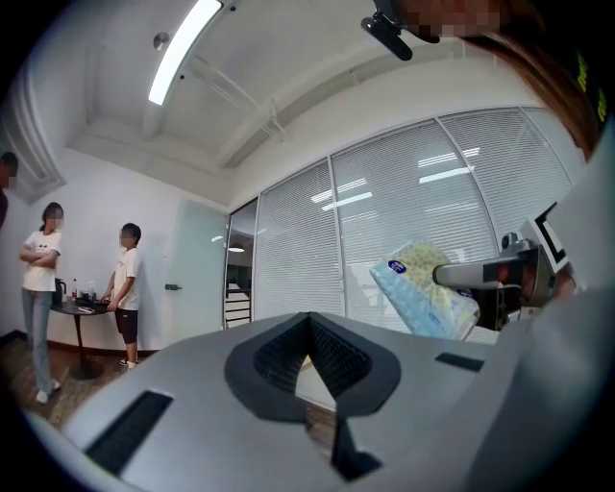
What's the distance from my viewpoint to the spot at x=194, y=179, in meters?
=> I'd estimate 2.08 meters.
Need the farther of the spot at x=237, y=174 and the spot at x=302, y=249 from the camera.
=> The spot at x=237, y=174 is farther.
Does the spot at x=432, y=170 appear deeper in the image than the spot at x=414, y=297? Reply YES or NO.
=> YES.
Would the spot at x=323, y=233 be farther from the viewpoint than the spot at x=360, y=220? Reply YES or NO.
=> YES.
how far between the spot at x=302, y=249 and the spot at x=194, y=179
Report lengths in meters.
=> My estimate is 2.41 meters.
